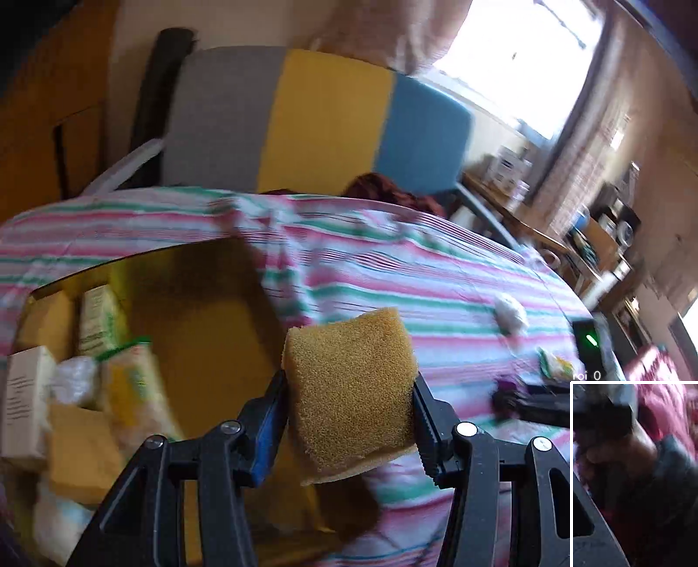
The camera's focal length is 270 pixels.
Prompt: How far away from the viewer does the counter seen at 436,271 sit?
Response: 42.0 cm

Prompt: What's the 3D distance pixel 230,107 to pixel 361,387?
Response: 93.1 cm

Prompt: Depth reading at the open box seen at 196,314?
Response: 23.8 cm

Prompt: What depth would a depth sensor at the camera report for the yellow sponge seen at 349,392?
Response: 9.7 cm

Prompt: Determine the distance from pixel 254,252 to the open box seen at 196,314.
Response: 10.7 cm

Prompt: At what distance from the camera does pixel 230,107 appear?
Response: 62.6 cm

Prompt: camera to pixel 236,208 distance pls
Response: 35.2 cm

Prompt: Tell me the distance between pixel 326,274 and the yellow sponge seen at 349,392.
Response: 24.2 cm

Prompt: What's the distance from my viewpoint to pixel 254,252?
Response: 30.5 cm

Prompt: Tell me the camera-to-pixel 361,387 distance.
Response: 9.8 cm

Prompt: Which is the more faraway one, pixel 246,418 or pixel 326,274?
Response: Pixel 326,274

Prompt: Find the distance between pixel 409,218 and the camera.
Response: 49.4 cm

